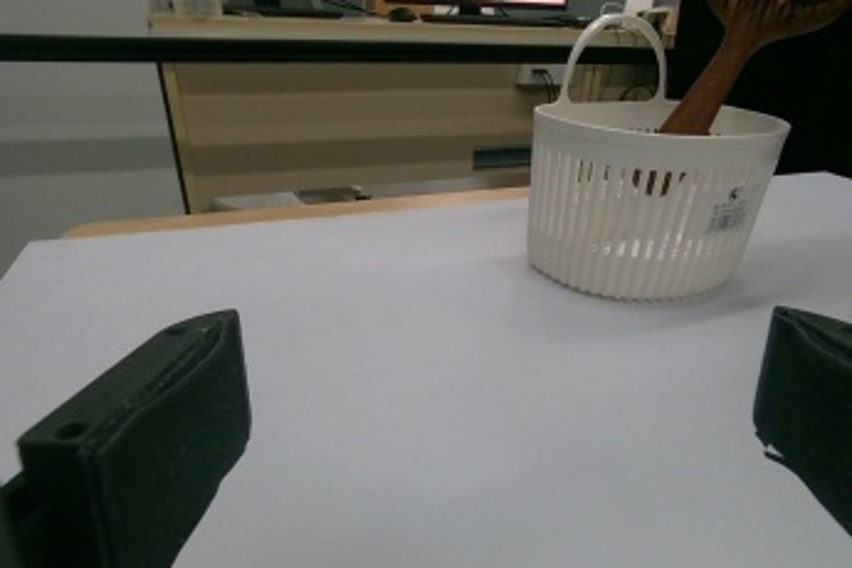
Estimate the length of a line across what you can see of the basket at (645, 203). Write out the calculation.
Actual size ≈ 14.3 cm
Edge pixels: (534, 126), (758, 210)
Size in the image = sqrt((758 - 534)^2 + (210 - 126)^2) = 239 px
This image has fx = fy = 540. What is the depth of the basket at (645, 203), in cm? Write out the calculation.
Distance = focal length * actual size / size in the image = 540 * 14.3 / 239 = 32.3 cm
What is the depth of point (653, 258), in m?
0.31
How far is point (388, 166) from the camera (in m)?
1.53
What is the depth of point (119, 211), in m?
1.29
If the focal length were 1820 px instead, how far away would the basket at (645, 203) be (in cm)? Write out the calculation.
Distance = focal length * actual size / size in the image = 1820 * 14.3 / 239 = 108.9 cm
